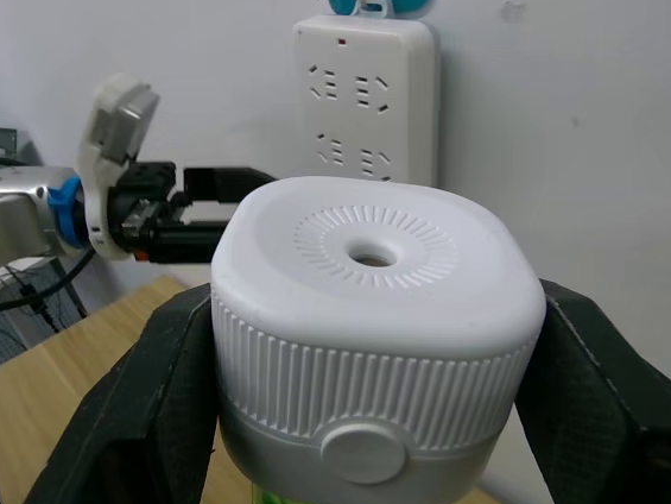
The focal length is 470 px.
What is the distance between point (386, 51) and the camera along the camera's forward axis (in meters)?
0.225

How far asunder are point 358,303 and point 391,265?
0.88 inches

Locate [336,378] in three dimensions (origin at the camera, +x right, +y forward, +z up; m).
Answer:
(0.000, 0.067, -0.018)

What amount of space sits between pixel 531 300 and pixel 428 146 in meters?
0.178

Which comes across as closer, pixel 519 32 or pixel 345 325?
pixel 345 325

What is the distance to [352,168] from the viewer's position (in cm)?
27.8

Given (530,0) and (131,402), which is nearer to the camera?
(131,402)

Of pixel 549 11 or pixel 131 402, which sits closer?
pixel 131 402

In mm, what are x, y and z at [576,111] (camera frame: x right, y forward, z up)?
(107, 208, 62)

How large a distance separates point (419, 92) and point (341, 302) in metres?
0.183

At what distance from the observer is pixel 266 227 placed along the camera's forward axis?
8.4cm

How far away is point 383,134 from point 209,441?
0.654 ft

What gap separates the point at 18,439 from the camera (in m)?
0.486

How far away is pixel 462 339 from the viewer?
0.066 m

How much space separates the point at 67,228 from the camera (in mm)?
280

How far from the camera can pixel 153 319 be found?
75mm

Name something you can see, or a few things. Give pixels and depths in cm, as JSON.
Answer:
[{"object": "unlabelled white mosquito repellent heater", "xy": [373, 279], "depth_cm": 7.4}]

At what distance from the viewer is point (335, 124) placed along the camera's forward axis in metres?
0.272
